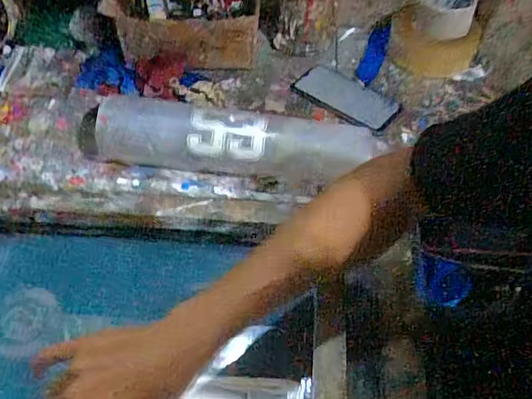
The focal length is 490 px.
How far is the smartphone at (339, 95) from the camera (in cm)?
73.0
